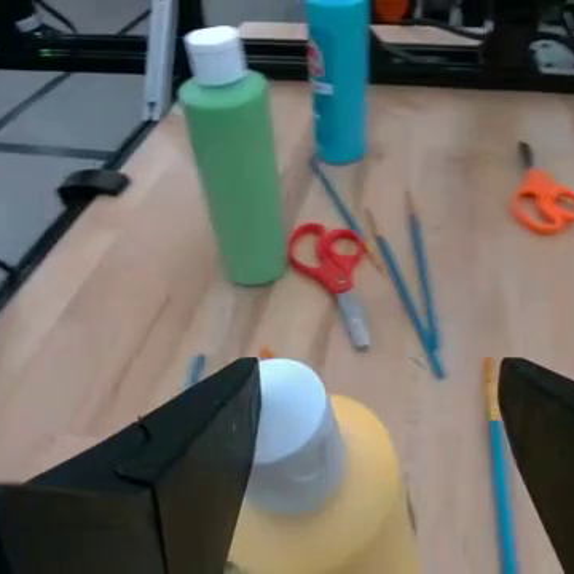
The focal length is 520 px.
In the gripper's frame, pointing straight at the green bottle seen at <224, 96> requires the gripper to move up.
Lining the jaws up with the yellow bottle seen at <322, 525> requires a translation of 0.01 m left and 0.05 m down.
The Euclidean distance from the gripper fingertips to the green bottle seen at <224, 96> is 0.21 m.
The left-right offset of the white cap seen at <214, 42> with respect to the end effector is 0.07 m left.
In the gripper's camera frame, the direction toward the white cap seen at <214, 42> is up.
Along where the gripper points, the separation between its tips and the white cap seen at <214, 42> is 0.19 m.
